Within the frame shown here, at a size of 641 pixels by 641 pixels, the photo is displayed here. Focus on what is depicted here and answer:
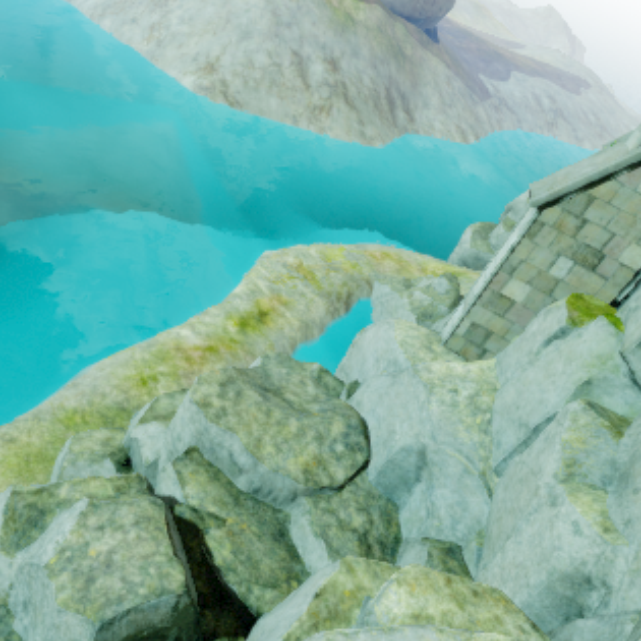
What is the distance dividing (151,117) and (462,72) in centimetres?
2940

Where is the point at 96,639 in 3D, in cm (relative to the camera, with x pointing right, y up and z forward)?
(-265, -368, 782)

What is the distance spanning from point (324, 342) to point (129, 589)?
1468cm

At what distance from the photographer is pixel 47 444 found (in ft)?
46.0

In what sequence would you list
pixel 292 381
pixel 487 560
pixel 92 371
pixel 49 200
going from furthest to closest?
pixel 49 200 → pixel 92 371 → pixel 292 381 → pixel 487 560

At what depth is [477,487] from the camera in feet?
36.1

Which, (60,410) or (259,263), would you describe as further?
(259,263)

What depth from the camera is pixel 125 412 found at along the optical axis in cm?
1559

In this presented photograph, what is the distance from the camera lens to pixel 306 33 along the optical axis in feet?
121

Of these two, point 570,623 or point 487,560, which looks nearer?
point 570,623

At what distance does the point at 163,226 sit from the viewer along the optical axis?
2424 centimetres

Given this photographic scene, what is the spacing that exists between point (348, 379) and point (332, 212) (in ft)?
74.1

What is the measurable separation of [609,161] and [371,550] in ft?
24.7

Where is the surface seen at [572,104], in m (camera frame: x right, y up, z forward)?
(23.97, 21.08, 63.58)

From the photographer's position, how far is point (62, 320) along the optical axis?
729 inches

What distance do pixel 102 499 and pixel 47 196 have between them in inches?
903

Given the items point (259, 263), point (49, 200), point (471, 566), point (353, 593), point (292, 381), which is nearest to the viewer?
point (353, 593)

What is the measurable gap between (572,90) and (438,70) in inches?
1034

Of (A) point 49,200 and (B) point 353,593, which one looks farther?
(A) point 49,200

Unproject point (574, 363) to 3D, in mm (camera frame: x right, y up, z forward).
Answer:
(3726, -564, 10294)

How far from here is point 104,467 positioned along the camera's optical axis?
13.1 meters

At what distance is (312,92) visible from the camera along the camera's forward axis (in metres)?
36.5

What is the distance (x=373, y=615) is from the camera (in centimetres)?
680
